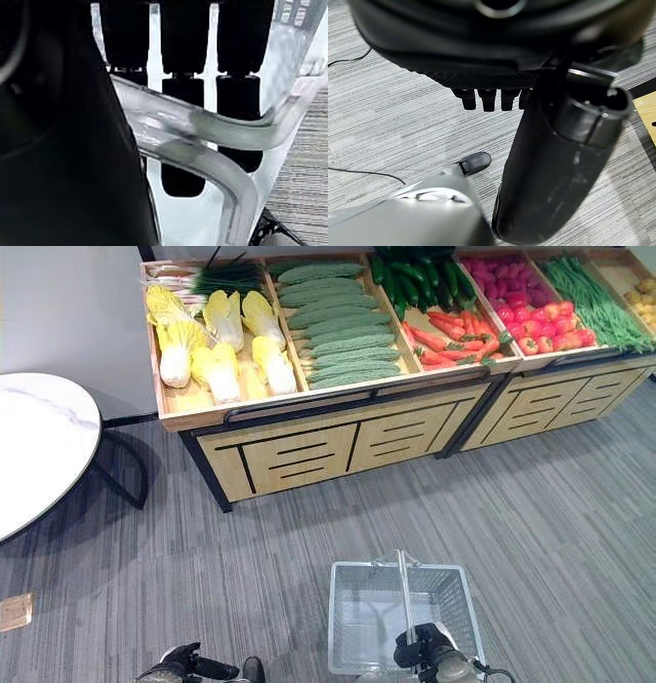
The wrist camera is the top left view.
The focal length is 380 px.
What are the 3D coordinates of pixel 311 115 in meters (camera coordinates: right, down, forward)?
(0.241, -0.013, 0.631)

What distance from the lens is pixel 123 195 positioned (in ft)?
0.233

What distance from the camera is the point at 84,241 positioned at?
70mm

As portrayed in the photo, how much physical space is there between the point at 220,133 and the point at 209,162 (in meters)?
0.010

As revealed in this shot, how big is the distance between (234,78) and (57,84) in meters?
0.084

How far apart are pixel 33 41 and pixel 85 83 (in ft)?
0.036

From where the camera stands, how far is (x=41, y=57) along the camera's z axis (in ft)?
0.159

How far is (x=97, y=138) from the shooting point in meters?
0.060

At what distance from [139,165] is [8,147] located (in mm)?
32

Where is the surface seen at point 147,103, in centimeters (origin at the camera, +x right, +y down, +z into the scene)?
(-0.5, -0.5, 10.8)

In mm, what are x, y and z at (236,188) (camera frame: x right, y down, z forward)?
(23, 21, 125)

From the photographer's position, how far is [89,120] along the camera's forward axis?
0.058 metres

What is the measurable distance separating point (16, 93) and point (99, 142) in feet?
0.057

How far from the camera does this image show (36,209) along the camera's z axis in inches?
2.36

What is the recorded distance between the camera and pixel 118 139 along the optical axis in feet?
0.219

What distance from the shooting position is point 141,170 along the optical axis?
3.10 inches

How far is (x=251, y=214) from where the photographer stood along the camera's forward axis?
5.52 inches
